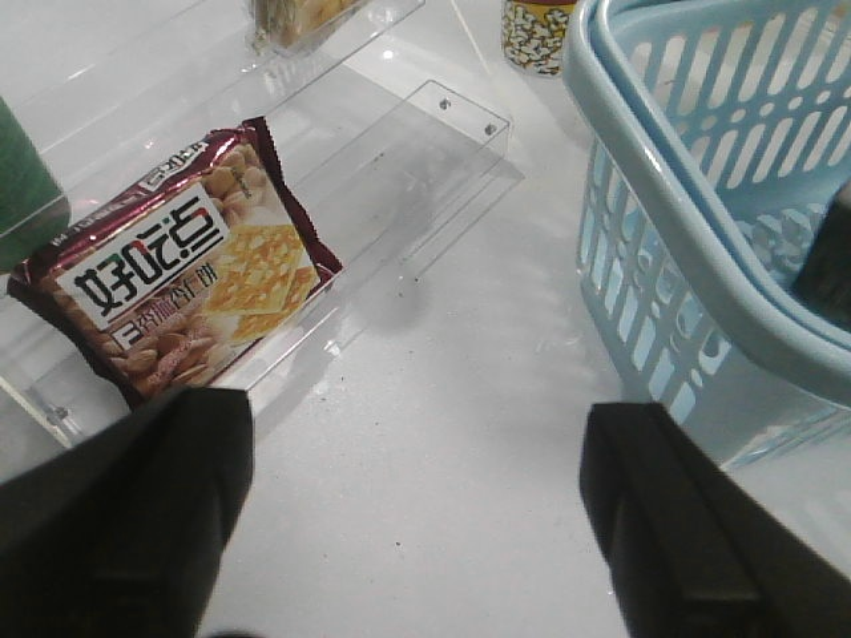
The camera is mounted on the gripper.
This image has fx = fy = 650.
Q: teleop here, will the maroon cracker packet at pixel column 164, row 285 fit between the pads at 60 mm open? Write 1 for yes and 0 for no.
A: 0
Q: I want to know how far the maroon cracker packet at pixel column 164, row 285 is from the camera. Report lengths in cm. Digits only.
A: 32.8
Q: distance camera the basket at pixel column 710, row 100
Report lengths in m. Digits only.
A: 0.377
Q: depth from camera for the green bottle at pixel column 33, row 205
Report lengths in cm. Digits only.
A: 31.1
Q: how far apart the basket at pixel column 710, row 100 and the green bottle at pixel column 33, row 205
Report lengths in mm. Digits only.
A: 361
